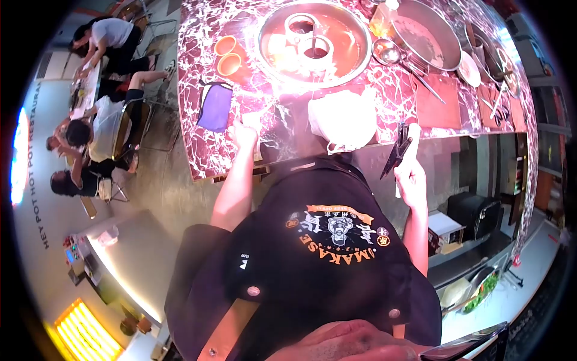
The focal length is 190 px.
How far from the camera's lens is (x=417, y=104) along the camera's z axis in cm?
52.4

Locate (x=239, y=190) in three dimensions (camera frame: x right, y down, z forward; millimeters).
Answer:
(-136, 14, 445)

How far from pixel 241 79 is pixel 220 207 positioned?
1.479 ft

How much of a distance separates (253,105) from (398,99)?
0.528 m

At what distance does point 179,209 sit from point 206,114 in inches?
50.47

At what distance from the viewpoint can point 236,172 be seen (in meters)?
0.473

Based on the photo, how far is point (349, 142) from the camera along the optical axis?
431 millimetres

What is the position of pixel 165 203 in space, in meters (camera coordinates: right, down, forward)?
(-1.272, 0.190, 1.494)

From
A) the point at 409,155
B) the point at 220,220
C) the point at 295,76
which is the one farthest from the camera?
the point at 295,76

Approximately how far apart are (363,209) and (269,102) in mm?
485

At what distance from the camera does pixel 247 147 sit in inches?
20.42

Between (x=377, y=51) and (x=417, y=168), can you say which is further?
(x=377, y=51)

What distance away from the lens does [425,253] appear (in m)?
0.353

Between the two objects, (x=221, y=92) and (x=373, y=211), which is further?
(x=221, y=92)

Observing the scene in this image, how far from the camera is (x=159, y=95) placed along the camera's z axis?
1.328 m

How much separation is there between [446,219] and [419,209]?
1.341 m

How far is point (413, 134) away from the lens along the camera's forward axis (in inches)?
11.53

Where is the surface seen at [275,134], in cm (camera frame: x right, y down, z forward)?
(-6.6, -17.5, 62.5)

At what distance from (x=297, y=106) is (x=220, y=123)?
0.284 meters

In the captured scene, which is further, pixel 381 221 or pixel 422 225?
pixel 422 225

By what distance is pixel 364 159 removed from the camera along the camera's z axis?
1.301 metres

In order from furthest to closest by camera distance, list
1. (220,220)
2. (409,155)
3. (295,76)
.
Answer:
(295,76) > (220,220) > (409,155)

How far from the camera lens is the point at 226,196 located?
43.3 centimetres
